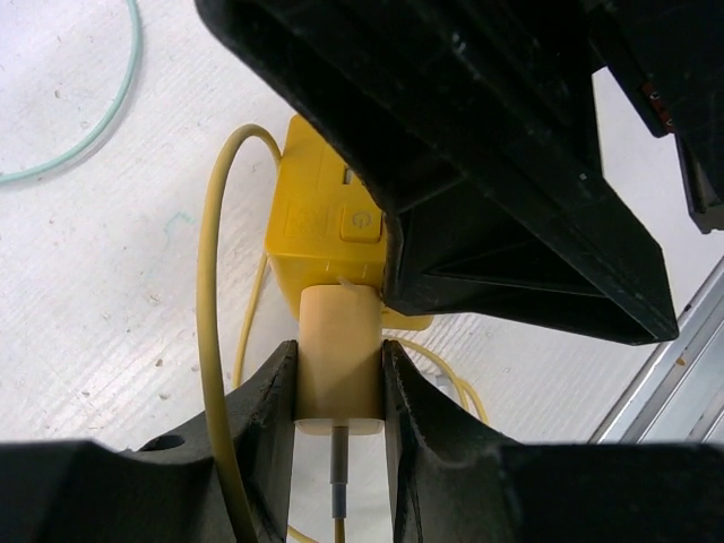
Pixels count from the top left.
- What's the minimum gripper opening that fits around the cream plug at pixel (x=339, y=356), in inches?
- Around 0.9in.
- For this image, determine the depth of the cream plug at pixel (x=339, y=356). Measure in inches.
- Around 5.0in.
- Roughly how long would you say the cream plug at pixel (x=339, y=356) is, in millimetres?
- Around 40mm.
